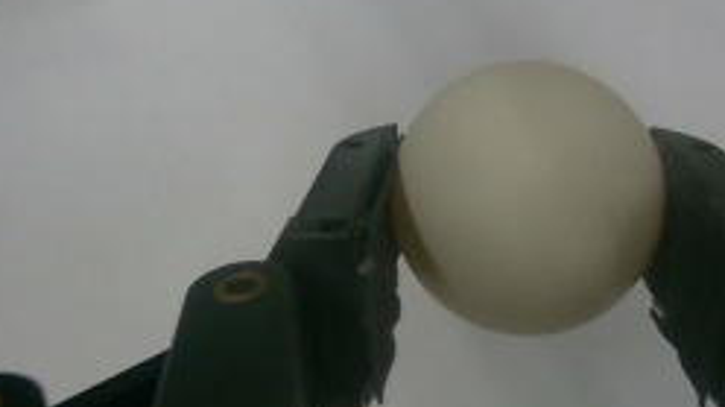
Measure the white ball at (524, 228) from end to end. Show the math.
Real size ≈ 3.8 cm
Edge pixels: (511, 332), (546, 65)
Apparent size = √((546 - 511)² + (332 - 65)²) = 269 px
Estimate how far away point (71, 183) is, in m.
0.236
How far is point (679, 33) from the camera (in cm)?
29.4
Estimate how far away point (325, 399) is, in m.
0.079
